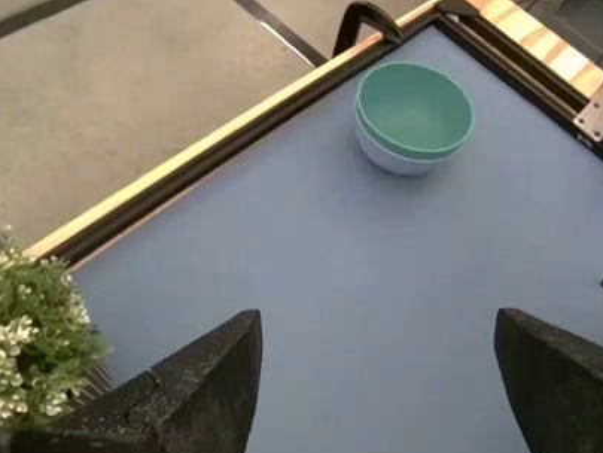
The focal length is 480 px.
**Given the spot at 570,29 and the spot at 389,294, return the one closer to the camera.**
The spot at 389,294.

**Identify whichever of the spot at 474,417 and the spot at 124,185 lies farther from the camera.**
The spot at 124,185.

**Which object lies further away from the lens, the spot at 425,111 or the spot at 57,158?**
The spot at 57,158.

